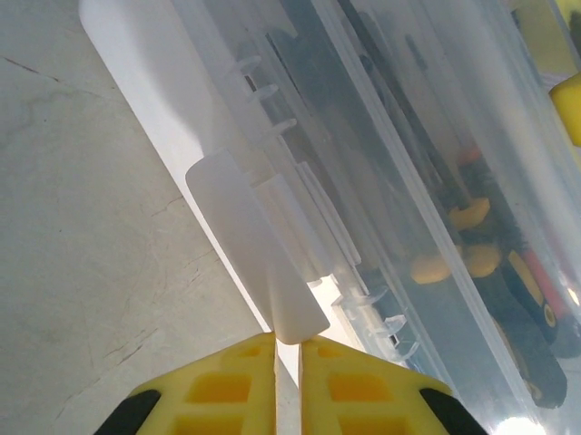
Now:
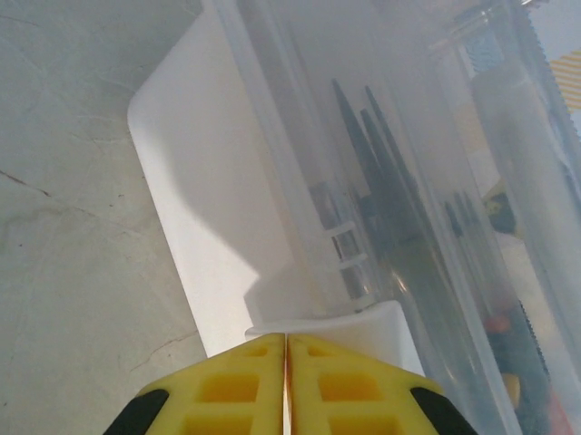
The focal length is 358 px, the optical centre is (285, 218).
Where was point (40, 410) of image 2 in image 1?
[85, 236]
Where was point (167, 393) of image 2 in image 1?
on the gripper
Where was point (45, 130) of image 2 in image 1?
[44, 27]
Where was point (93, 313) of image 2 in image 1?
[113, 171]
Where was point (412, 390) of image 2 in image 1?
on the gripper
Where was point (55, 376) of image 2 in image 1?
[92, 215]
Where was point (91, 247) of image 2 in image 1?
[102, 122]
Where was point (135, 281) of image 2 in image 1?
[145, 148]
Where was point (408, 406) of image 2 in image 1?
on the gripper
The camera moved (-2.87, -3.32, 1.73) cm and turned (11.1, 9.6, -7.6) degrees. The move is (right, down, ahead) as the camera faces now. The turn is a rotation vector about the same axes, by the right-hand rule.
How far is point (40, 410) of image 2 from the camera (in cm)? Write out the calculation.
In image 1: (85, 236)
Lens distortion: small
Without the rotation = (85, 236) rotated by (-11.1, -9.6, 7.6) degrees = (-15, 278)
Disparity in y = 278 - 410 = -132 px
Pixels from centre = 278 - 218 = 60 px
Depth = (focal length × move down - pixels from centre × move ahead) / disparity = (358 × (-3.32) - 60 × 1.73) / (-132) = (-1188.56 - 103.8) / (-132) = -1292.36 / (-132) = 9.8 cm
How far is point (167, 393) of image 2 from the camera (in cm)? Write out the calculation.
In image 1: it moves with the camera, so can't triangulate
Depth ≈ 6.2 cm
